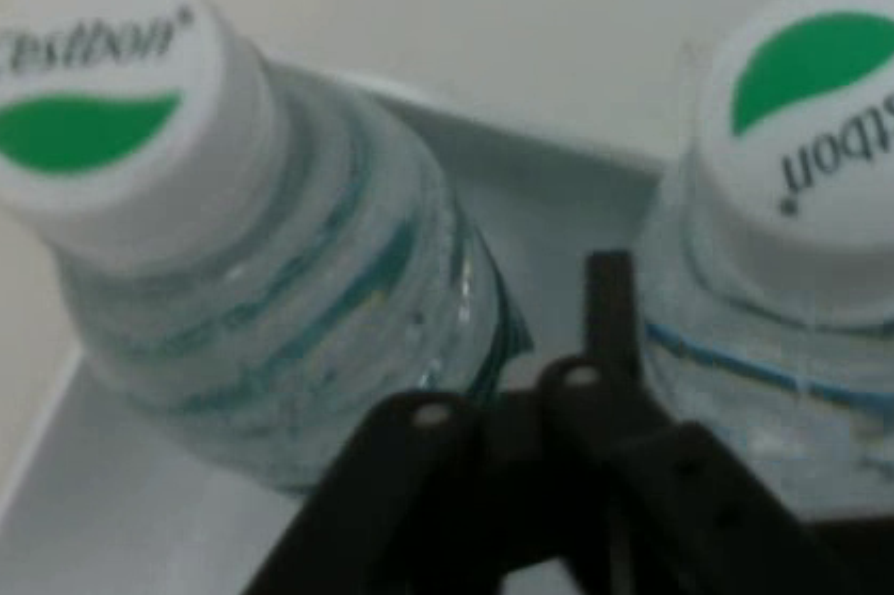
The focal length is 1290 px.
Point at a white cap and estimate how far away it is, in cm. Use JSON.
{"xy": [114, 116], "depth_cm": 14.2}
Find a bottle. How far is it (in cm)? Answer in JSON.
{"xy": [272, 259], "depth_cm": 16.5}
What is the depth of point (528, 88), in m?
0.356
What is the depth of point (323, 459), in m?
0.203
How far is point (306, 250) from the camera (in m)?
0.169
